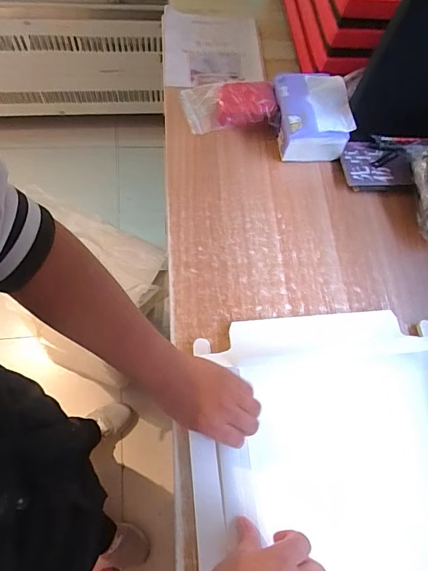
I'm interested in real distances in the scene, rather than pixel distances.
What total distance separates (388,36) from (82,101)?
125.1 centimetres

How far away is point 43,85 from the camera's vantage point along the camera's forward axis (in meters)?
1.33

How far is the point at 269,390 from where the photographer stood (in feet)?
1.50

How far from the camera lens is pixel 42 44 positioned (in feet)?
3.88

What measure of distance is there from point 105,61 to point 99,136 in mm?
322

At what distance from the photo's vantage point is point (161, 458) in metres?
1.18

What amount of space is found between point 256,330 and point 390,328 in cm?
18.0

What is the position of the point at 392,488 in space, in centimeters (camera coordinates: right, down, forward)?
(21.3, 24.1, 45.4)

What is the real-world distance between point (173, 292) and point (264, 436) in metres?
0.22

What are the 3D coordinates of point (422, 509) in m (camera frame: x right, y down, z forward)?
(0.243, 0.261, 0.445)

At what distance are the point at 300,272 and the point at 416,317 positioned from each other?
173 mm

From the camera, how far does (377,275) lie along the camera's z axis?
56.1 cm

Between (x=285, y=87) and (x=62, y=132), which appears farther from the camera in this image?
(x=62, y=132)

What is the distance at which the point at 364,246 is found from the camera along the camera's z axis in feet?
1.90

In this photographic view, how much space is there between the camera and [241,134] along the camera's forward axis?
0.63m

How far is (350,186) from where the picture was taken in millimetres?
610

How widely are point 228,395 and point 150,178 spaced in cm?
127.5

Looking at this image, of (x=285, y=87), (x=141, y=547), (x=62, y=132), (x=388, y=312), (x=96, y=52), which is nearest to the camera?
(x=388, y=312)

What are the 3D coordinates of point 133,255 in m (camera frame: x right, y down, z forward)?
(-0.178, -0.067, 0.846)

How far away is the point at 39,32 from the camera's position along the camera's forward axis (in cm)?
114.9

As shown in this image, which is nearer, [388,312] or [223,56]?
[388,312]

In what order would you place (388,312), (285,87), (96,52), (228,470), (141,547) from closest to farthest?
1. (228,470)
2. (388,312)
3. (285,87)
4. (141,547)
5. (96,52)

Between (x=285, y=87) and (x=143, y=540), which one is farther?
(x=143, y=540)
